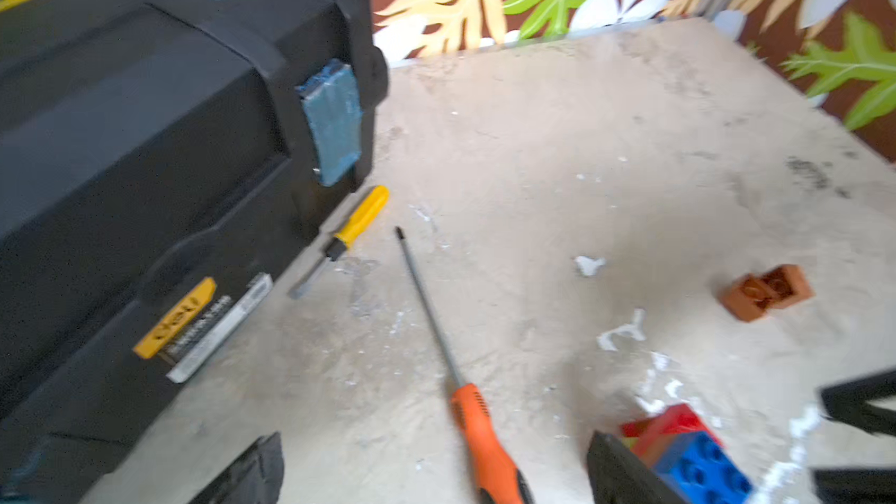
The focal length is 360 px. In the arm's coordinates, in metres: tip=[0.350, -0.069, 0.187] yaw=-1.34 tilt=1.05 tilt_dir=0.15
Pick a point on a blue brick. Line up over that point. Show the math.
Blue brick: pixel (696, 468)
Going straight down, the gripper lands at: (405, 482)
Gap right in the image: about 0.140 m
Gap up in the image: about 0.002 m
Image right, in the arm's axes = (cos(yaw), sin(yaw)) = (cos(-1.34), sin(-1.34)) = (0.229, -0.973)
Image up, in the arm's axes = (-sin(yaw), cos(yaw)) = (0.973, 0.229)
Move = gap right * image right + gap up * image up = 0.140 * (0.229, -0.973) + 0.002 * (0.973, 0.229) = (0.034, -0.136) m
Goal = tip + move = (0.350, -0.069) + (0.034, -0.136) = (0.384, -0.205) m
Distance to move = sqrt(0.034^2 + (-0.136)^2) = 0.140 m
Lined up to begin with (within 0.02 m)? 0.140 >= 0.02, so no
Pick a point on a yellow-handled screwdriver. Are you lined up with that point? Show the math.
Yellow-handled screwdriver: pixel (375, 201)
Going straight down, the gripper lands at: (405, 482)
Gap right in the image: about -0.040 m
Gap up in the image: about 0.211 m
Image right, in the arm's axes = (cos(yaw), sin(yaw)) = (cos(-1.34), sin(-1.34)) = (0.229, -0.973)
Image up, in the arm's axes = (-sin(yaw), cos(yaw)) = (0.973, 0.229)
Move = gap right * image right + gap up * image up = -0.040 * (0.229, -0.973) + 0.211 * (0.973, 0.229) = (0.196, 0.087) m
Goal = tip + move = (0.350, -0.069) + (0.196, 0.087) = (0.546, 0.018) m
Distance to move = sqrt(0.196^2 + 0.087^2) = 0.214 m
Lined up (within 0.02 m)? 0.214 >= 0.02, so no
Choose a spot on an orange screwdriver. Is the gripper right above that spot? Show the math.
Orange screwdriver: pixel (505, 497)
Going straight down, the gripper lands at: (405, 482)
Gap right in the image: about 0.060 m
Gap up in the image: about -0.009 m
Image right, in the arm's axes = (cos(yaw), sin(yaw)) = (cos(-1.34), sin(-1.34)) = (0.229, -0.973)
Image up, in the arm's axes = (-sin(yaw), cos(yaw)) = (0.973, 0.229)
Move = gap right * image right + gap up * image up = 0.060 * (0.229, -0.973) + (-0.009) * (0.973, 0.229) = (0.005, -0.060) m
Goal = tip + move = (0.350, -0.069) + (0.005, -0.060) = (0.355, -0.129) m
Distance to move = sqrt(0.005^2 + (-0.060)^2) = 0.060 m
Lined up (within 0.02 m)? 0.060 >= 0.02, so no
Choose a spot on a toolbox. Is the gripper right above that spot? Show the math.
Toolbox: pixel (142, 169)
Going straight down, the gripper lands at: (405, 482)
Gap right in the image: about -0.122 m
Gap up in the image: about 0.100 m
Image right, in the arm's axes = (cos(yaw), sin(yaw)) = (cos(-1.34), sin(-1.34)) = (0.229, -0.973)
Image up, in the arm's axes = (-sin(yaw), cos(yaw)) = (0.973, 0.229)
Move = gap right * image right + gap up * image up = -0.122 * (0.229, -0.973) + 0.100 * (0.973, 0.229) = (0.069, 0.142) m
Goal = tip + move = (0.350, -0.069) + (0.069, 0.142) = (0.419, 0.073) m
Distance to move = sqrt(0.069^2 + 0.142^2) = 0.158 m
Lined up (within 0.02 m)? 0.158 >= 0.02, so no
